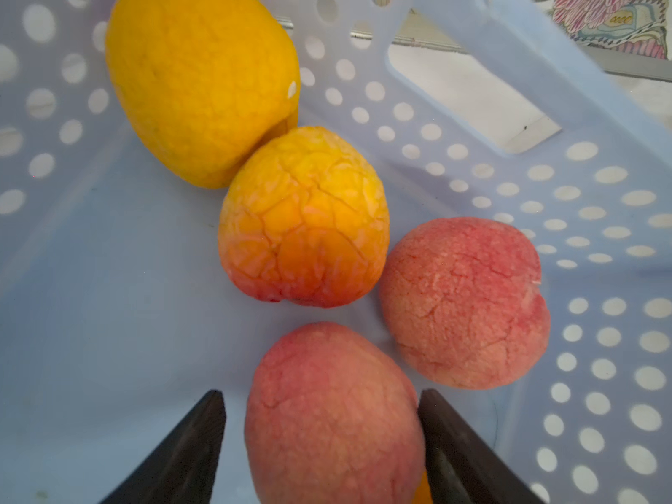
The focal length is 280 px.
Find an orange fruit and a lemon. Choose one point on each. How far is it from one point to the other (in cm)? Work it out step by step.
Orange fruit: pixel (302, 218), depth ~ 8.0 cm
Lemon: pixel (202, 88), depth ~ 7.7 cm
Gap in the image plane ~ 4.3 cm
Depth gap = 8.0 - 7.7 = 0.3 cm
Straight-line distance = sqrt(gap in the image plane**2 + depth gap**2) = sqrt(4.3**2 + 0.3**2) = 4.3 cm
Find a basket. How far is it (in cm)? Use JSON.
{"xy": [623, 280], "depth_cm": 13.4}
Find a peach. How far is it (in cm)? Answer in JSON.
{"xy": [334, 420], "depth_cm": 7.8}
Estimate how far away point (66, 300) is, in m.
0.105
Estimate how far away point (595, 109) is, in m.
0.090
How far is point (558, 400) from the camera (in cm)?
13.6
